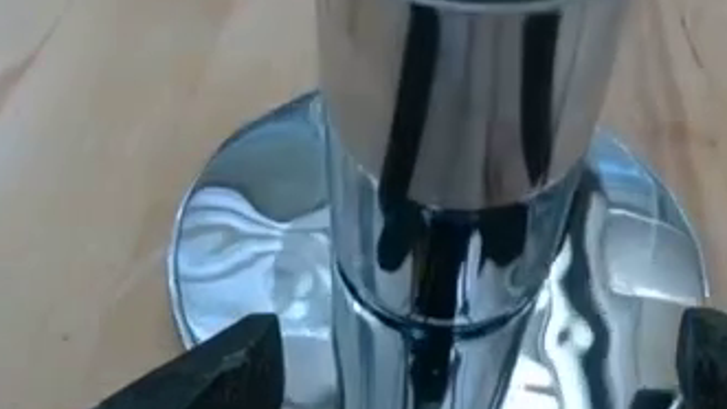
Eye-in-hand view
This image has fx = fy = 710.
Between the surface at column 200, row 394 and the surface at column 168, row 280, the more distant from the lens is the surface at column 168, row 280.
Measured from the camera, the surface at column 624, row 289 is one hundred twenty-seven millimetres away.
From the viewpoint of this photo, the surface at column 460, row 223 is ninety-five millimetres away.
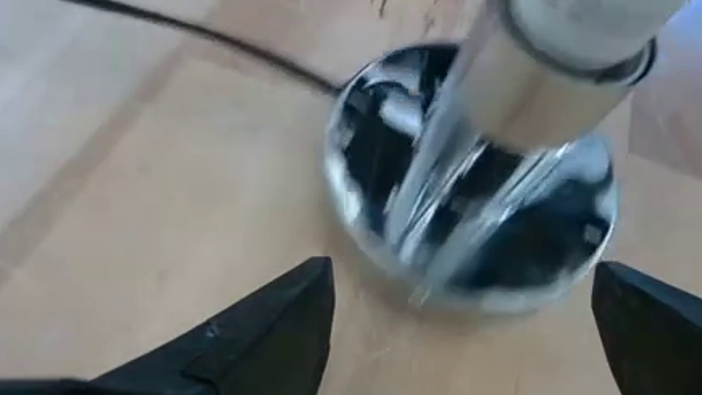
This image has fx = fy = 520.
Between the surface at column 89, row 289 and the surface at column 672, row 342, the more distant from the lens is the surface at column 89, row 289.
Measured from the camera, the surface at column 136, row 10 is two hundred thirty millimetres away.
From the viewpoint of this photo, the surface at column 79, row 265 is one hundred seventy-two millimetres away.
